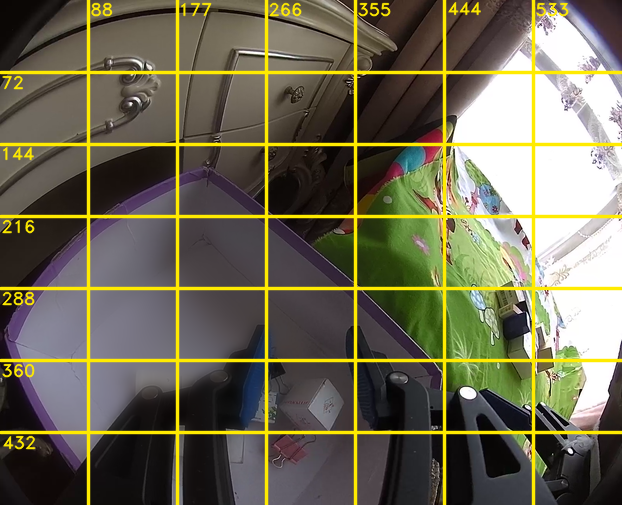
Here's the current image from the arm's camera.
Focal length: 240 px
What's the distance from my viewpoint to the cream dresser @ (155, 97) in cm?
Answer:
14.5 cm from the camera.
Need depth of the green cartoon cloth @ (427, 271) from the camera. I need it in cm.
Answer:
That's 20.4 cm.
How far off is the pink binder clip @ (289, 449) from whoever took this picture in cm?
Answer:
The depth is 18.7 cm.
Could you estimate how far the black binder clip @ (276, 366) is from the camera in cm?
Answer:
The black binder clip @ (276, 366) sits about 23.4 cm away.
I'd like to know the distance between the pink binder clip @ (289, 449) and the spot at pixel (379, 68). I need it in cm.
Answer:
Approximately 60.2 cm.
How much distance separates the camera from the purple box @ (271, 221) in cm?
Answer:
19.4 cm.
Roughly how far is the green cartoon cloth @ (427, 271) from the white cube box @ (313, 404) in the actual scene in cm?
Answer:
Close to 16.0 cm.
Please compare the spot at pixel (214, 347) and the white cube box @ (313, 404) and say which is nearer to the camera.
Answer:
the white cube box @ (313, 404)
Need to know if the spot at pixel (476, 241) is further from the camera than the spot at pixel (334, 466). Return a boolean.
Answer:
True
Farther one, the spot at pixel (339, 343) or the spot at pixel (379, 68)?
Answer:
The spot at pixel (379, 68) is deeper.
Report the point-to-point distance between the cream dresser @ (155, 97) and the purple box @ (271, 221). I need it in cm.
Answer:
approx 17.0 cm
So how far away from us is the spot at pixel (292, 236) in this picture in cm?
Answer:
19.2 cm, roughly.
